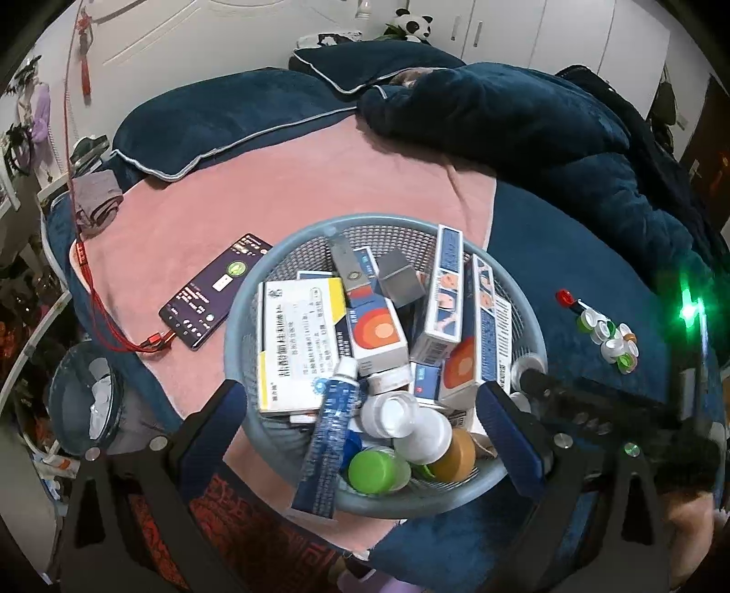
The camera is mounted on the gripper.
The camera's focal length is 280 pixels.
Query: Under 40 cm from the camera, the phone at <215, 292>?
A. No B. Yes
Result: B. Yes
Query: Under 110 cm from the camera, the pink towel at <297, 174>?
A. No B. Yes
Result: B. Yes
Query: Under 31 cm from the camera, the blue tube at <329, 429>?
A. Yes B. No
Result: A. Yes
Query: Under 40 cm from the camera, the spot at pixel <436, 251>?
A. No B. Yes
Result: B. Yes
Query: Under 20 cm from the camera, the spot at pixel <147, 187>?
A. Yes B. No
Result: B. No
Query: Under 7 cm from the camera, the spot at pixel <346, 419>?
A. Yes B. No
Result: B. No
